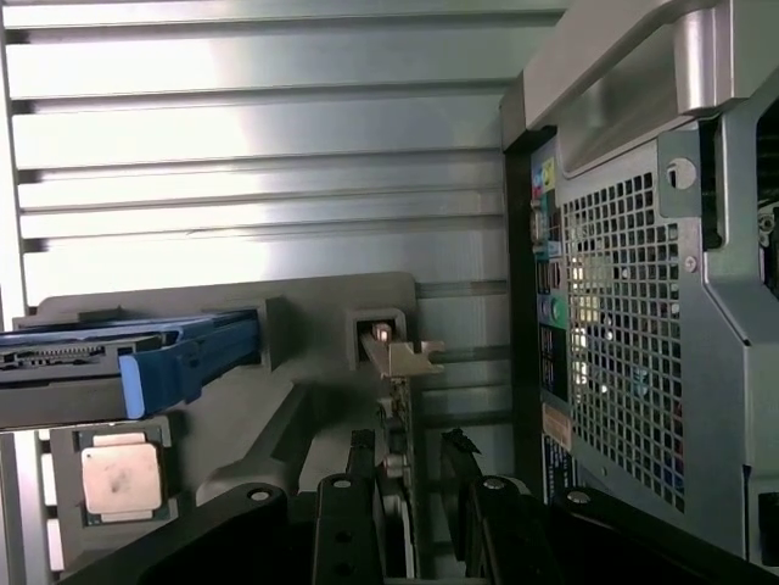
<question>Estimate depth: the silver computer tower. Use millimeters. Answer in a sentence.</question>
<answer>The estimated depth of the silver computer tower from the camera is 156 mm.</answer>
